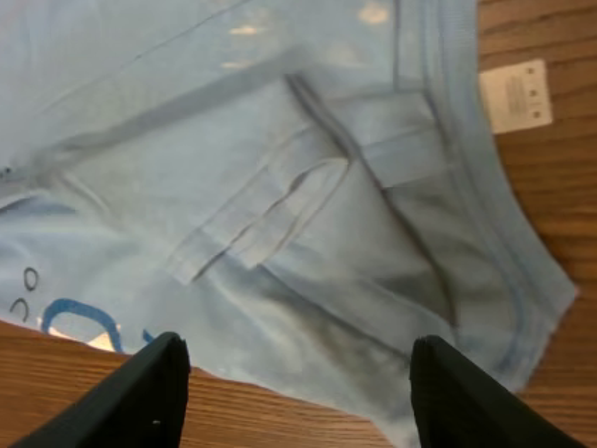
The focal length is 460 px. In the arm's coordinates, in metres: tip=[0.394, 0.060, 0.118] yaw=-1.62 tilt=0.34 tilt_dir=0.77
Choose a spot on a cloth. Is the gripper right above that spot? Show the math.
Cloth: pixel (170, 143)
Going straight down, the gripper lands at: (367, 216)
Error right in the picture: about -0.101 m
Error up in the picture: about 0.031 m
Picture right, in the arm's axes = (cos(yaw), sin(yaw)) = (cos(-1.62), sin(-1.62)) = (-0.049, -0.999)
Picture up, in the arm's axes = (-sin(yaw), cos(yaw)) = (0.999, -0.049)
Move = error right * picture right + error up * picture up = -0.101 * (-0.049, -0.999) + 0.031 * (0.999, -0.049) = (0.036, 0.099) m
Goal = tip + move = (0.394, 0.060) + (0.036, 0.099) = (0.430, 0.159) m
Length of the move = sqrt(0.036^2 + 0.099^2) = 0.105 m
Lined up (within 0.02 m)? 0.105 >= 0.02, so no
